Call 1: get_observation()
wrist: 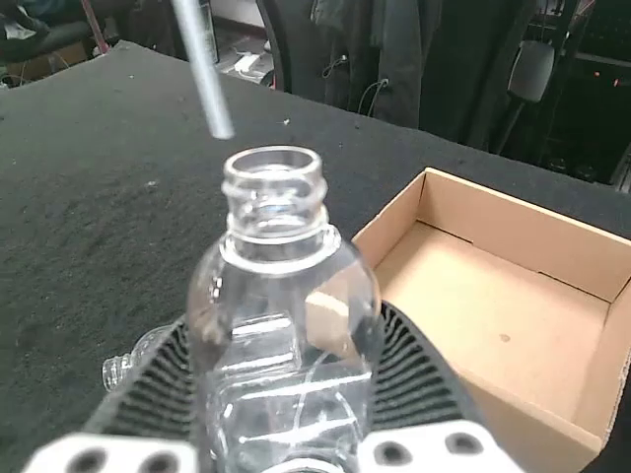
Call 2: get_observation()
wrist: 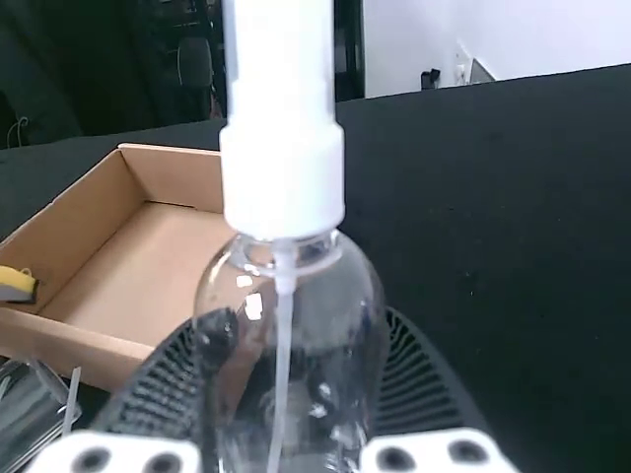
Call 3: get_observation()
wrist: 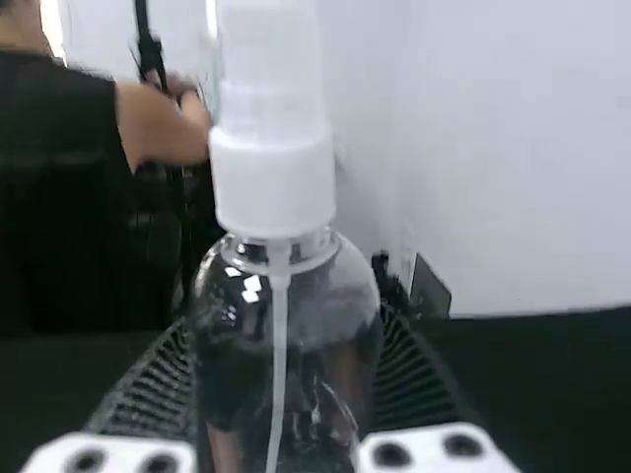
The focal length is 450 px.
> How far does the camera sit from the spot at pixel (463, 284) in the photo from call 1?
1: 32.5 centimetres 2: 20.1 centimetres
1
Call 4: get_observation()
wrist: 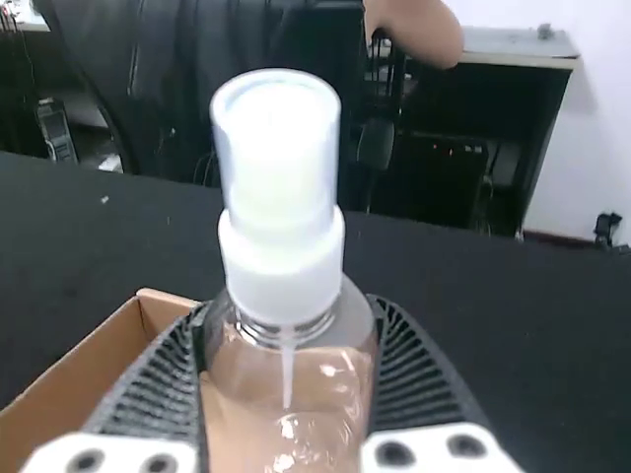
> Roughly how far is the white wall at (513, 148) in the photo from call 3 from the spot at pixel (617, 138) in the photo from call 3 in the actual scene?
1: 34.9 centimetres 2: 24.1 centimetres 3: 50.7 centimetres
2
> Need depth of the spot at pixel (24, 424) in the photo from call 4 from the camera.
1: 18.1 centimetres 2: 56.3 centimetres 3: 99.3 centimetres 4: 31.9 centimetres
1
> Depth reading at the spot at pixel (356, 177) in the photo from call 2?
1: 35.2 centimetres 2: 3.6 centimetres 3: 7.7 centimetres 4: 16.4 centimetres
1
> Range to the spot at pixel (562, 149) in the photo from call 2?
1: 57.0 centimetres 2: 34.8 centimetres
2
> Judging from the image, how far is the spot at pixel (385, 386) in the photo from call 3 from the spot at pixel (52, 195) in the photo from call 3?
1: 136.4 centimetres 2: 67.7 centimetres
2
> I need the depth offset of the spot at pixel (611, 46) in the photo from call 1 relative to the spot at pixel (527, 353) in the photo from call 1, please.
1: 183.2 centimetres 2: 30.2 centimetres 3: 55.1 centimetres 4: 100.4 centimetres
4
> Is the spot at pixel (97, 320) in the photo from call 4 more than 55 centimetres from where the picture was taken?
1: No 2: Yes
1
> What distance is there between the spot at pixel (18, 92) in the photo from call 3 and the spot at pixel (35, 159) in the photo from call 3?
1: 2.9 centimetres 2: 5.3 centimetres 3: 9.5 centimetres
3
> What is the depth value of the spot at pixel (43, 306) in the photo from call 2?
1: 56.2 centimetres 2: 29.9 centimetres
2
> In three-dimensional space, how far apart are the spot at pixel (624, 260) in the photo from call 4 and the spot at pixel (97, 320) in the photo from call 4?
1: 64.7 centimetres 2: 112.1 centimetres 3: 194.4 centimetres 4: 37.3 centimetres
4
